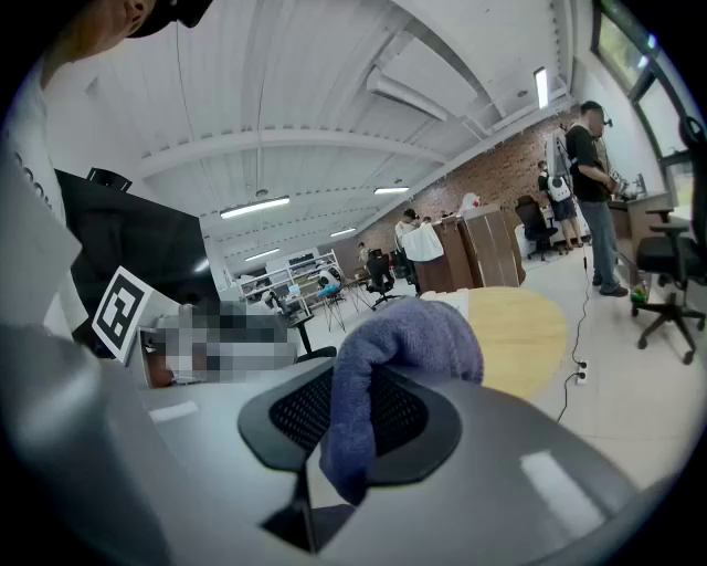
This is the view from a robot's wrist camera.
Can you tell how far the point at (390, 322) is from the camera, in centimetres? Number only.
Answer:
8.9
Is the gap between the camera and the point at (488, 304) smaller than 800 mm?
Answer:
yes
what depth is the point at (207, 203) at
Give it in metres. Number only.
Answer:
2.116
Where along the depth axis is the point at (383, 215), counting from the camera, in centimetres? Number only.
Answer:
543.2
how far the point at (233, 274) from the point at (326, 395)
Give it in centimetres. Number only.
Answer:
597.4
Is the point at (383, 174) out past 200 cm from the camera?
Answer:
yes
